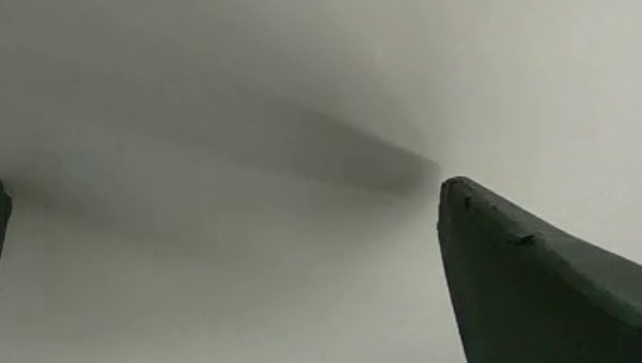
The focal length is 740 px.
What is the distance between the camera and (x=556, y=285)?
97 mm

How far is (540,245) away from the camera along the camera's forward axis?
0.11m

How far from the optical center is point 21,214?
0.488 ft

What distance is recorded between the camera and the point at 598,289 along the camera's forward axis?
0.09m
